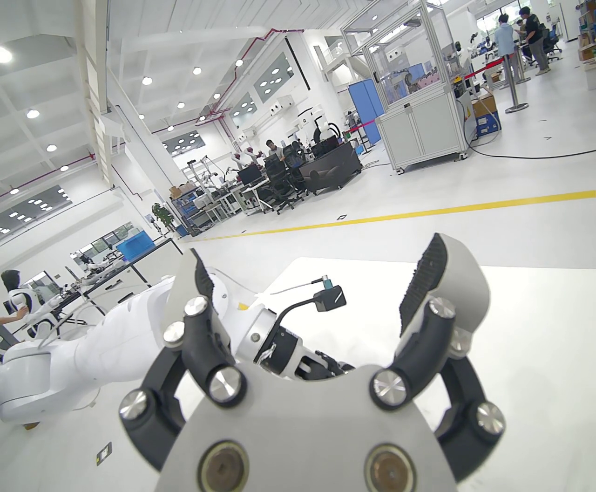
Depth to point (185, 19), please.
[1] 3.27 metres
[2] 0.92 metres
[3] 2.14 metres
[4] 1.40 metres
[1]
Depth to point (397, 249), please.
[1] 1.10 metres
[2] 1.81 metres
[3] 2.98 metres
[2]
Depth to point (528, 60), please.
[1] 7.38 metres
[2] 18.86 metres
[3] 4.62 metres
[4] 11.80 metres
[3]
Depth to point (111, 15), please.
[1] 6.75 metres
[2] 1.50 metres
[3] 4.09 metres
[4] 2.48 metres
[4]
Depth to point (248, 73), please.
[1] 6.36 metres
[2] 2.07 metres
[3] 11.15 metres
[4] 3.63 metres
[1]
